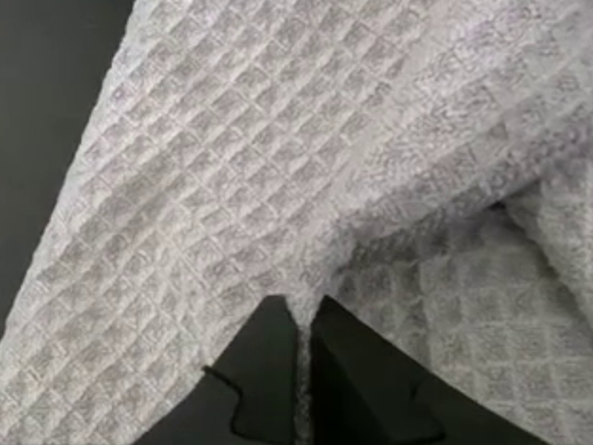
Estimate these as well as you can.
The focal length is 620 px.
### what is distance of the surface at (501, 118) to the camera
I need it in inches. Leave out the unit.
4.3

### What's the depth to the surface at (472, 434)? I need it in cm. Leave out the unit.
6.2

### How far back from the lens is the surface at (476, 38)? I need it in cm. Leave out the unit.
11.5

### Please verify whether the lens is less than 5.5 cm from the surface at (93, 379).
Nope.

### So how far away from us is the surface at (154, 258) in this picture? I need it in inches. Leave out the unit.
5.1

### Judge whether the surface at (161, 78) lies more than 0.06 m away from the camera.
Yep.

